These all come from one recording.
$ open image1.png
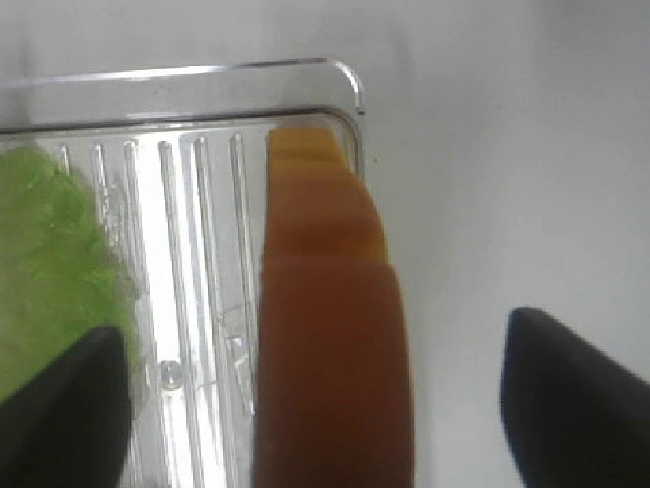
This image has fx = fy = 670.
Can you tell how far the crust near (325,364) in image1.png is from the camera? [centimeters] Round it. That's 8 centimetres.
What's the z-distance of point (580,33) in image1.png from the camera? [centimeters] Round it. Maybe 20 centimetres.
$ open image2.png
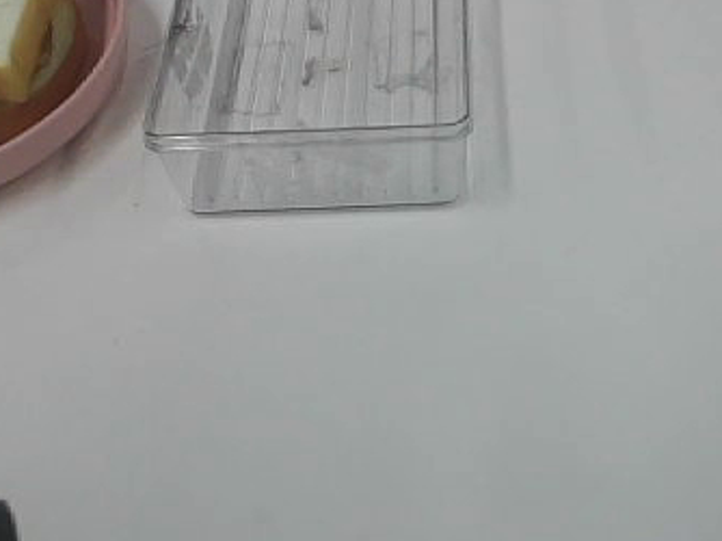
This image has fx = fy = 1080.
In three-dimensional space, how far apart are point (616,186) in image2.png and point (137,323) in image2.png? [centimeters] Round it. About 20 centimetres, straight-line.
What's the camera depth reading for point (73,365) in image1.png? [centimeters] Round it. Point (73,365) in image1.png sits about 10 centimetres away.
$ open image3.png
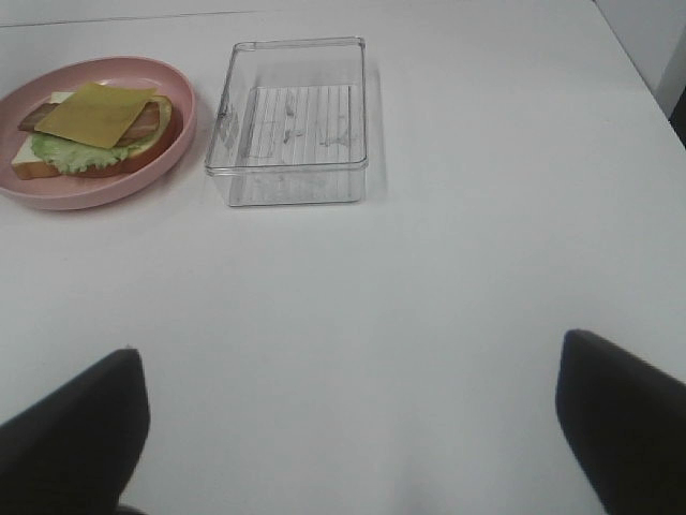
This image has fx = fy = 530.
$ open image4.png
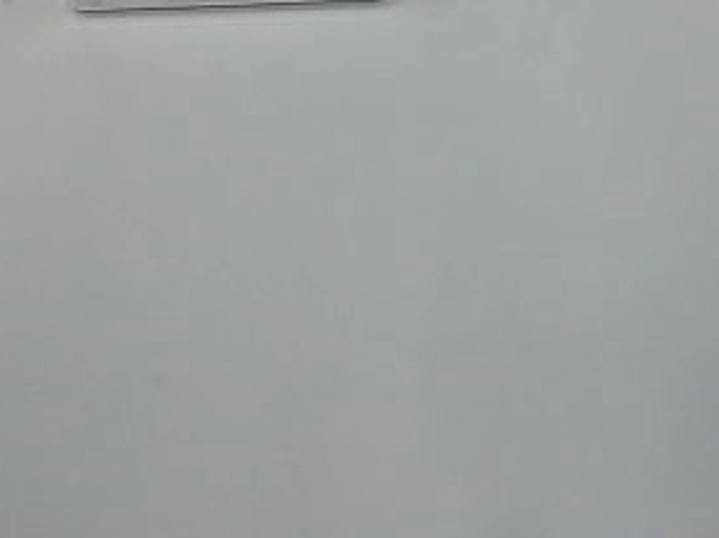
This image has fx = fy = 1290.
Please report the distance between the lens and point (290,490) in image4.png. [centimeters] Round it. 35 centimetres from the camera.
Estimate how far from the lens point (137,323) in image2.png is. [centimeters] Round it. Depth: 42 centimetres.
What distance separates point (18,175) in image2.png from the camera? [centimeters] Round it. It's 48 centimetres away.
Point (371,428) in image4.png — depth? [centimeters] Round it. 36 centimetres from the camera.
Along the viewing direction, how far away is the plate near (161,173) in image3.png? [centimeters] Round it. Approximately 47 centimetres.
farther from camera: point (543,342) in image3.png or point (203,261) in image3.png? Point (203,261) in image3.png is farther.
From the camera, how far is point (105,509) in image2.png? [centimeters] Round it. Close to 37 centimetres.
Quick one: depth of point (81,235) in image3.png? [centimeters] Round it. Roughly 44 centimetres.
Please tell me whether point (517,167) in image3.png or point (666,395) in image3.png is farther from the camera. Point (517,167) in image3.png is deeper.
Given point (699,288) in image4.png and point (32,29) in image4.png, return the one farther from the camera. I think point (32,29) in image4.png.
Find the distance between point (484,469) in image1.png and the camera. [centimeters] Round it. Maybe 24 centimetres.
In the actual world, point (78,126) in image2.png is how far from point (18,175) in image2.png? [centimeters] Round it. The distance is about 3 centimetres.
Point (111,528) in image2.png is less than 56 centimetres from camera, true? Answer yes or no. yes
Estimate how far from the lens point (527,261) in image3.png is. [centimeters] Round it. It's 40 centimetres away.
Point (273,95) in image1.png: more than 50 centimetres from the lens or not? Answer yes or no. no
